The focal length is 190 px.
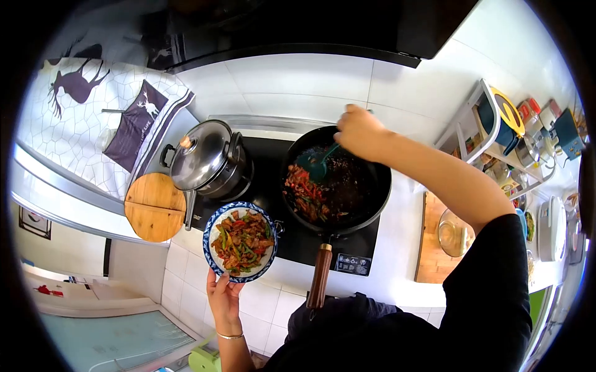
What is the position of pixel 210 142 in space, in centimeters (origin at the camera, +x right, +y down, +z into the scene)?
(-28.6, -14.7, 52.6)

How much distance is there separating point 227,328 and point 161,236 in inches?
20.59

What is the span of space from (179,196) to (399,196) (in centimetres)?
84.6

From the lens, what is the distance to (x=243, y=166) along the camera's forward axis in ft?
2.00

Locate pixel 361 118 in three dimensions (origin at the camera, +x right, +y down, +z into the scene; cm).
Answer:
(9.7, -12.1, 29.2)

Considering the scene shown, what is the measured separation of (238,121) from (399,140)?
2.724 ft

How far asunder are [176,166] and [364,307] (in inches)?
26.18

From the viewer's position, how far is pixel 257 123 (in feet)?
2.72

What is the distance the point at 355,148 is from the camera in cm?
31.0

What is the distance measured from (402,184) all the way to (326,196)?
0.31 metres

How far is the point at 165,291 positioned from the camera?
127.2 centimetres

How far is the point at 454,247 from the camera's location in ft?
1.61

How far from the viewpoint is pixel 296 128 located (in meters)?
0.77

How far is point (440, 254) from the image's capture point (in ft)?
1.67

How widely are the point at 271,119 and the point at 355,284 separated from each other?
2.389ft

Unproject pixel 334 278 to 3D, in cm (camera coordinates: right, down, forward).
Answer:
(9.4, 27.3, 54.3)

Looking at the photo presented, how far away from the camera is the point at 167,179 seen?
1.997 ft

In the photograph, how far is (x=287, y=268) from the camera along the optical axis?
130.9 centimetres
